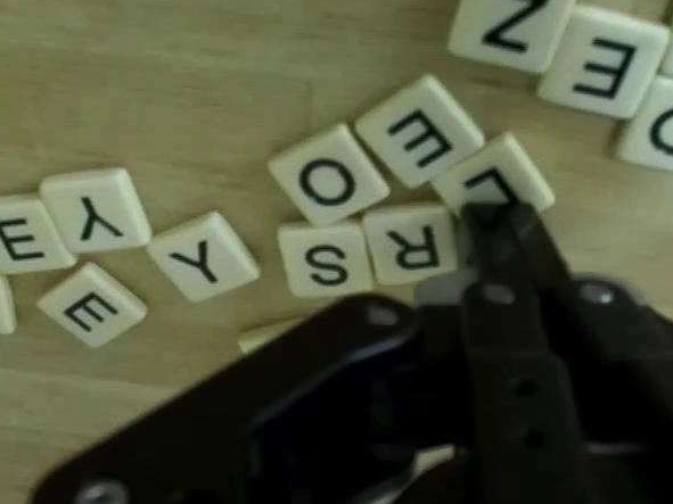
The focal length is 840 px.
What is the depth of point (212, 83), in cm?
16.2
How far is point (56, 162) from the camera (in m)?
0.175
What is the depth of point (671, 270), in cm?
18.0
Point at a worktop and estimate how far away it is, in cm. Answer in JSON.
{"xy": [64, 44], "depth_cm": 15.9}
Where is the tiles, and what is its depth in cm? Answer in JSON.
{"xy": [329, 175], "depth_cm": 16.7}
